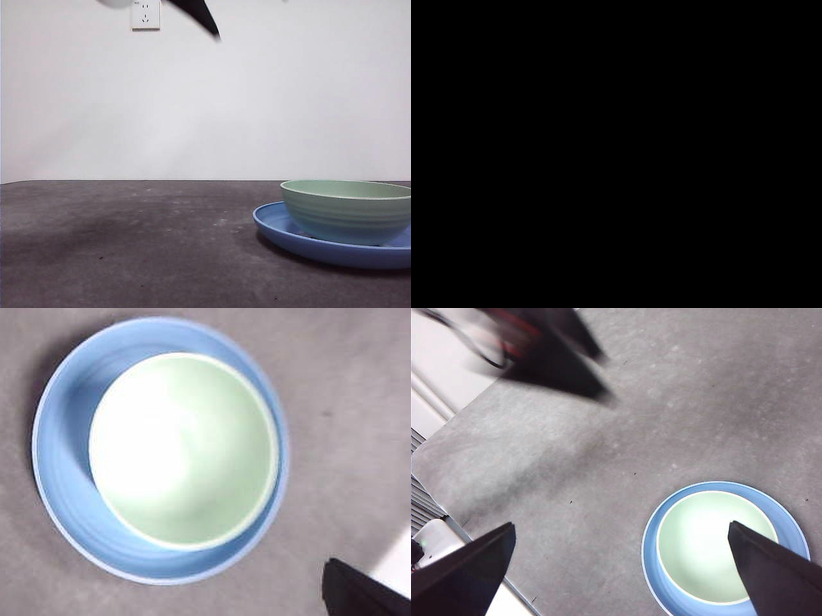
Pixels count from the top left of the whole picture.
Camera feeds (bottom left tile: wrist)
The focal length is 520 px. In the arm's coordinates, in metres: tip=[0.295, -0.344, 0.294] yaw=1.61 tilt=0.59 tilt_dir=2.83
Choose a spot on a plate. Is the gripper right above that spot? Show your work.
Plate: pixel (65, 451)
Going straight down, the gripper lands at: (53, 563)
Gap right in the image ≈ 0.006 m
Gap up in the image ≈ 0.081 m
Image right, in the arm's axes = (cos(yaw), sin(yaw)) = (cos(1.61), sin(1.61)) = (-0.039, 0.999)
Image up, in the arm's axes = (-sin(yaw), cos(yaw)) = (-0.999, -0.039)
Move = gap right × image right + gap up × image up = 0.006 × (-0.039, 0.999) + 0.081 × (-0.999, -0.039) = (-0.081, 0.003) m
Target = tip + move = (0.295, -0.344) + (-0.081, 0.003) = (0.214, -0.341) m
Distance to move = √((-0.081)² + 0.003²) = 0.081 m
Lined up (within 0.02 m)? 0.081 ≥ 0.02, so no
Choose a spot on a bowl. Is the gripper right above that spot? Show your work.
Bowl: pixel (185, 448)
Going straight down, the gripper lands at: (53, 563)
Gap right in the image ≈ 0.101 m
Gap up in the image ≈ 0.088 m
Image right, in the arm's axes = (cos(yaw), sin(yaw)) = (cos(1.61), sin(1.61)) = (-0.039, 0.999)
Image up, in the arm's axes = (-sin(yaw), cos(yaw)) = (-0.999, -0.039)
Move = gap right × image right + gap up × image up = 0.101 × (-0.039, 0.999) + 0.088 × (-0.999, -0.039) = (-0.092, 0.097) m
Target = tip + move = (0.295, -0.344) + (-0.092, 0.097) = (0.203, -0.247) m
Distance to move = √((-0.092)² + 0.097²) = 0.134 m
Lined up (within 0.02 m)? 0.134 ≥ 0.02, so no
